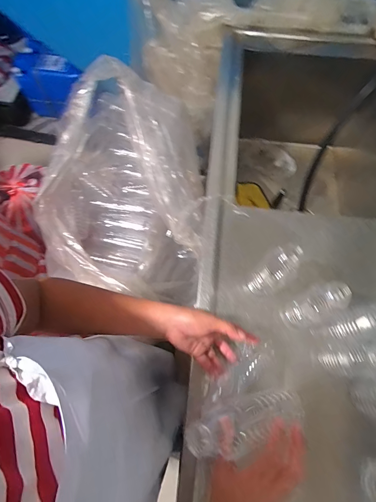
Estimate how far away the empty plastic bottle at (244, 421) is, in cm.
34.5
